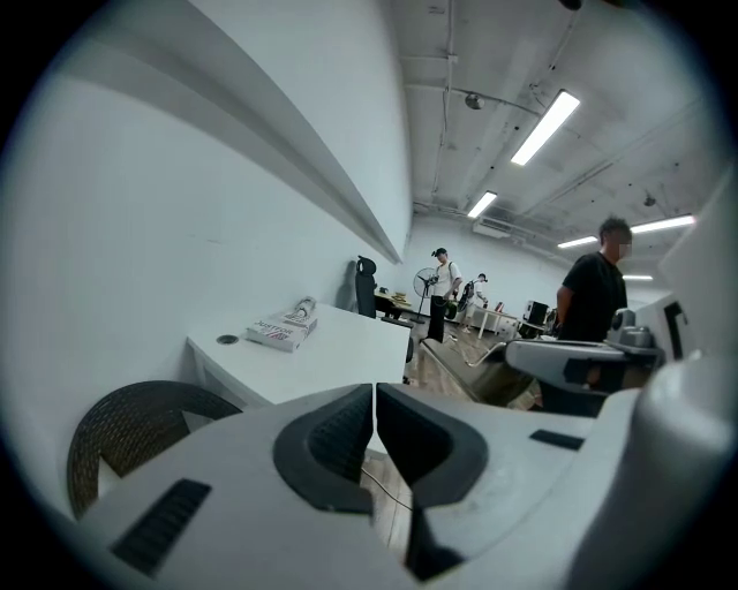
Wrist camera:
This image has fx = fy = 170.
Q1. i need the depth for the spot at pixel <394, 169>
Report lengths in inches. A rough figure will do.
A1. About 66 in

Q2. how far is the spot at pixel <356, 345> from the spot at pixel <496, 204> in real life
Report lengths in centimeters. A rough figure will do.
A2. About 486 cm

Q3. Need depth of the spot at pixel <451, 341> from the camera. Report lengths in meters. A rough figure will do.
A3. About 3.26 m

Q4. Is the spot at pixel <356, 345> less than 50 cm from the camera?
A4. No

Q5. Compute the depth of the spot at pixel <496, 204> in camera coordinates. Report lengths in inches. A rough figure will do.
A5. About 136 in

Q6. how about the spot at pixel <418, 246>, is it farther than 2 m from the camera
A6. Yes

